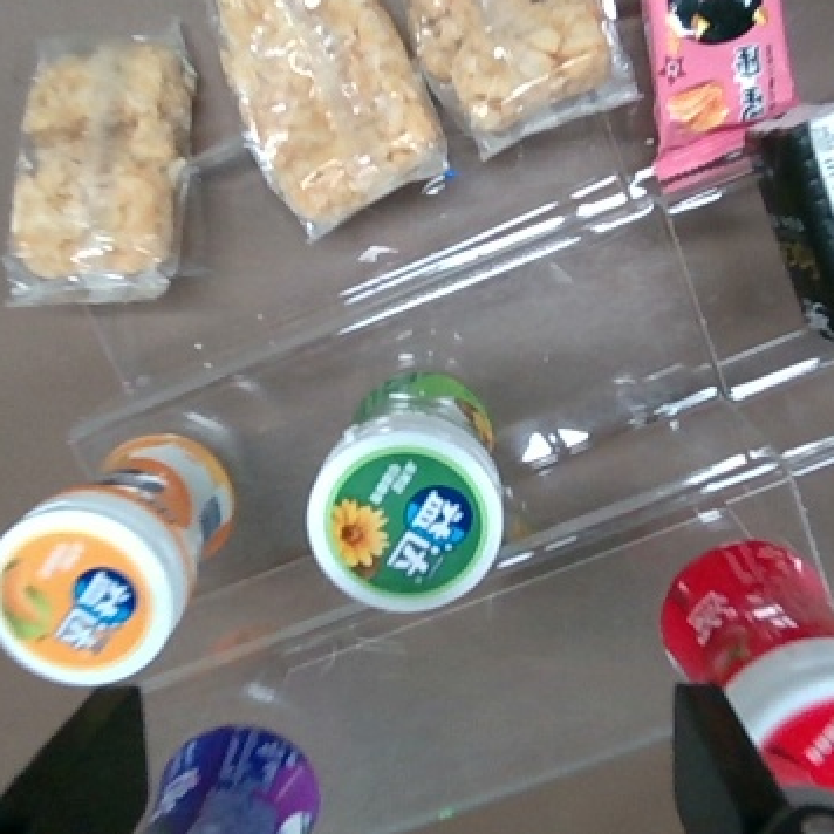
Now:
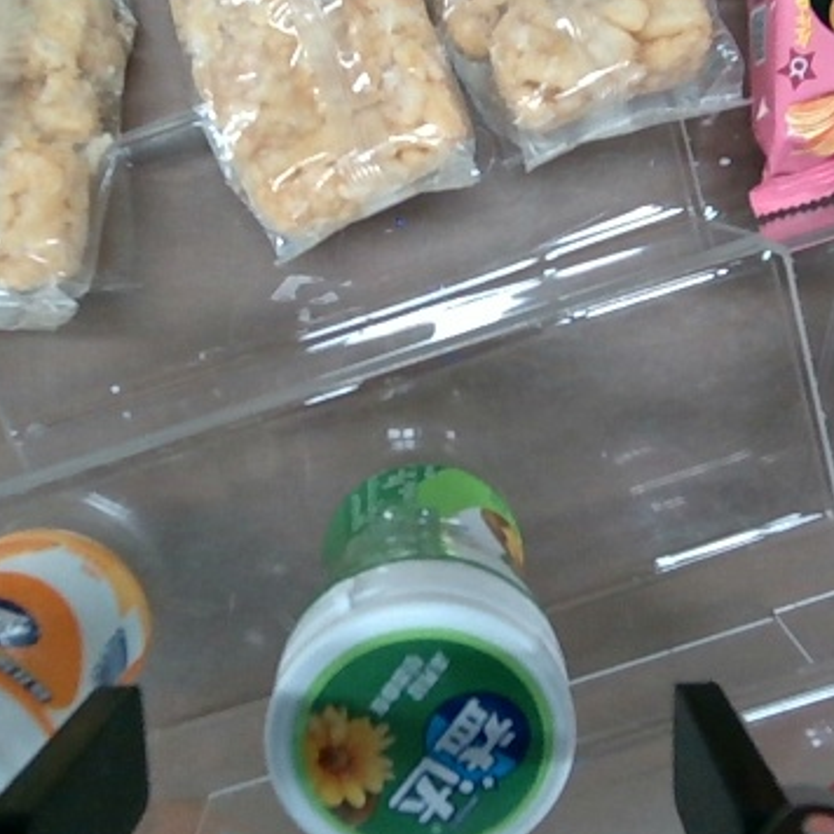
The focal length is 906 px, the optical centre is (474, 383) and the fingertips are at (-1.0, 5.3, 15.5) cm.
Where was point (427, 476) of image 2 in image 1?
[417, 379]
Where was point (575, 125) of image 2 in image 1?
[516, 124]
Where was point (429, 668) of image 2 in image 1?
[404, 472]
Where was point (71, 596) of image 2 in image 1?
[180, 471]
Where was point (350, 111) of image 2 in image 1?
[353, 127]
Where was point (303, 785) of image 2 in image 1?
[333, 553]
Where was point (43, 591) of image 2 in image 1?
[162, 467]
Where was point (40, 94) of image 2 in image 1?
[134, 133]
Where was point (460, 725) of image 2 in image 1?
[427, 508]
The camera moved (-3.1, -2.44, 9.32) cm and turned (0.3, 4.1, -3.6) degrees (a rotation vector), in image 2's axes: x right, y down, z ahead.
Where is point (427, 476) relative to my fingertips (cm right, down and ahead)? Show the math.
Same point in image 1: (417, 379)
Lens distortion: small
With the camera's turn undone = (417, 379) rotated by (-0.3, -4.1, 3.6) degrees = (352, 378)
Disparity in y = 378 - 476 = -98 px
Pixels from centre = 378 - 383 = -5 px
Depth = (focal length * move down - pixels from centre * move ahead) / disparity = (906 * (-2.44) - (-5) * 9.32) / (-98) = (-2210.64 - (-46.6)) / (-98) = -2164.04 / (-98) = 22.1 cm
Right of the camera = (x - centre x) * depth / focal length = (427 - 474) * 22.1 / 906 = -1.1 cm
Down from the camera = (y - centre y) * depth / focal length = (476 - 383) * 22.1 / 906 = 2.3 cm
Offset = (right, down, depth) - fingertips = (-1.1, 2.3, 22.1) - (-1.0, 5.3, 15.5) = (-0.1, -3.0, 6.6) cm
Is that point where the fingertips would close? no
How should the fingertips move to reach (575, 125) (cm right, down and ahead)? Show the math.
Same point in image 1: (516, 124)
Lens distortion: small
With the camera's turn undone = (516, 124) rotated by (-0.3, -4.1, 3.6) degrees = (467, 131)
Disparity in x = 467 - 575 = -108 px
Pixels from centre = 467 - 474 = -7 px
Depth = (focal length * move right - pixels from centre * move ahead) / disparity = (906 * (-3.1) - (-7) * 9.32) / (-108) = (-2808.6 - (-65.24)) / (-108) = -2743.36 / (-108) = 25.4 cm
Right of the camera = (x - centre x) * depth / focal length = (575 - 474) * 25.4 / 906 = 2.8 cm
Down from the camera = (y - centre y) * depth / focal length = (125 - 383) * 25.4 / 906 = -7.2 cm
Offset = (right, down, depth) - fingertips = (2.8, -7.2, 25.4) - (-1.0, 5.3, 15.5) = (3.8, -12.5, 9.9) cm
Is that point where the fingertips would close? no
